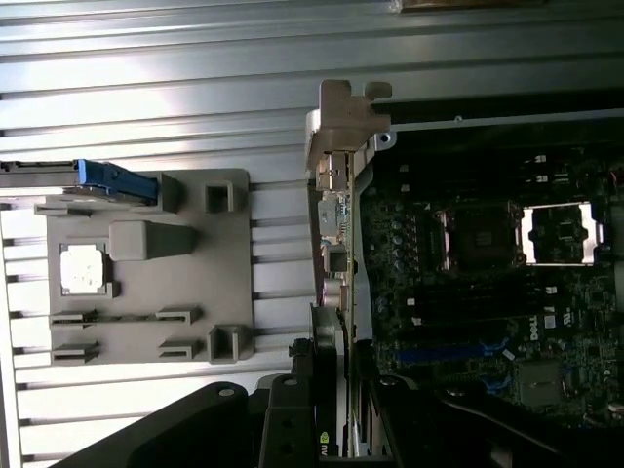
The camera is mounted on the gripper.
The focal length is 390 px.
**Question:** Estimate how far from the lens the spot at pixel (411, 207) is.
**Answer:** Roughly 0.403 meters.

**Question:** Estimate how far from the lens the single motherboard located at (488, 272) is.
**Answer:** Roughly 0.404 meters.

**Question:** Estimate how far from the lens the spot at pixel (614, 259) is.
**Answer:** Roughly 0.411 meters.

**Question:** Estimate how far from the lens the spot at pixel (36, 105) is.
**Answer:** Roughly 0.419 meters.

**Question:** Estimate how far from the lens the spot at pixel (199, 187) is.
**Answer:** Roughly 0.415 meters.

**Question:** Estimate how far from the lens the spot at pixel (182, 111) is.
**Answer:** Roughly 0.420 meters.

